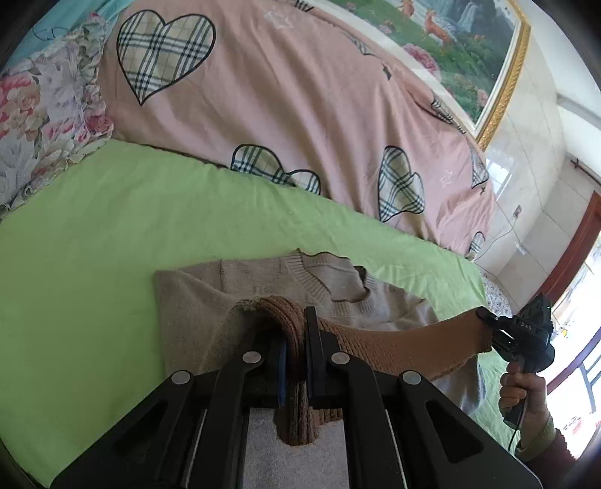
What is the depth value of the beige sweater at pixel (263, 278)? 27.5 cm
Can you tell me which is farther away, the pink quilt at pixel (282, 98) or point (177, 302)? the pink quilt at pixel (282, 98)
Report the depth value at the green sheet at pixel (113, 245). 19.5 cm
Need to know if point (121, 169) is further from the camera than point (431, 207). no
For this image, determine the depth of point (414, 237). 61.3 cm
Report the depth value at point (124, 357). 14.0 cm
